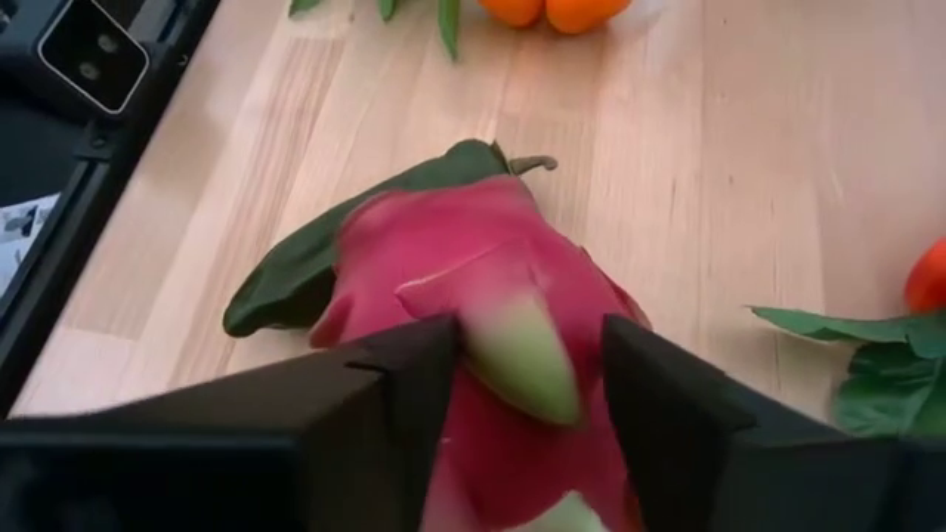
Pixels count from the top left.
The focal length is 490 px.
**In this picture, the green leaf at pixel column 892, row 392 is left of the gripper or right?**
Right

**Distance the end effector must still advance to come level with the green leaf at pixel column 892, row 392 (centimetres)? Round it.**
5 centimetres

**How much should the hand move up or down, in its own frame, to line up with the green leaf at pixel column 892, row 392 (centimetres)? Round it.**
Down by 5 centimetres

